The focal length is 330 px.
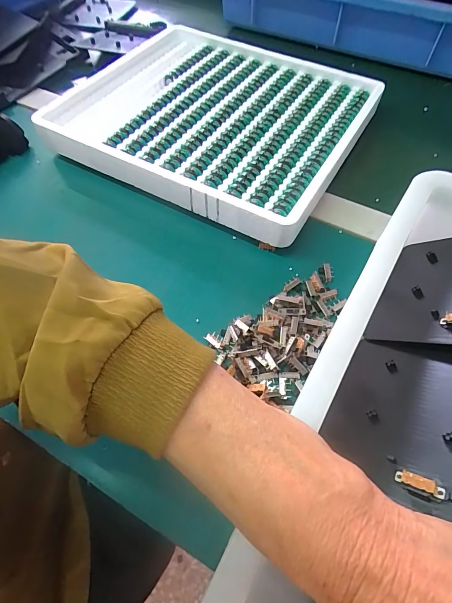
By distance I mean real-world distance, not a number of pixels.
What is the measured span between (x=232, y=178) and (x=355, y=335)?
207mm

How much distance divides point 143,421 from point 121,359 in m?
0.028

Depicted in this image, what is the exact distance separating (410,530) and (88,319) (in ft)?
0.520

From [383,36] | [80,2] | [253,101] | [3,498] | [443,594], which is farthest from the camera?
[80,2]

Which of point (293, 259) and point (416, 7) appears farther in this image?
point (416, 7)

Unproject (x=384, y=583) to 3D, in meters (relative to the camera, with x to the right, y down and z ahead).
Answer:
(0.057, 0.101, 0.119)

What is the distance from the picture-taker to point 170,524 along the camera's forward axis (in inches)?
8.62

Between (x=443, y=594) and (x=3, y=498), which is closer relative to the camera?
(x=443, y=594)

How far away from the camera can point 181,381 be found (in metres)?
0.147

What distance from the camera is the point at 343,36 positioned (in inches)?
19.31

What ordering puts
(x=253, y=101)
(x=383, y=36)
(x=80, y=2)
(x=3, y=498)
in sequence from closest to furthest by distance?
(x=3, y=498), (x=253, y=101), (x=383, y=36), (x=80, y=2)

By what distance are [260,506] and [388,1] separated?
0.607 m

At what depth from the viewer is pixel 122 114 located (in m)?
0.386

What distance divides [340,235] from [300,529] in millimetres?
272

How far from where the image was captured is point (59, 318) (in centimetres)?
14.4

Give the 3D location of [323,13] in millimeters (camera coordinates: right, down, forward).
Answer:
(139, -412, 480)

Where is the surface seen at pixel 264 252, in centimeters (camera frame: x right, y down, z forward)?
(3.8, -4.8, 32.8)

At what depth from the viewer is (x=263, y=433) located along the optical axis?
14.5 centimetres

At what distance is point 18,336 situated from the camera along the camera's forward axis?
0.153 metres

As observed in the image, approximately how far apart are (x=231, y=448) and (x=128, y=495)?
0.435 ft

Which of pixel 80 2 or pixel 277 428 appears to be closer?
pixel 277 428

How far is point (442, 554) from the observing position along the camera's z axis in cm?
12.5

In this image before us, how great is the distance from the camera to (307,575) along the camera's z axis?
0.127 m
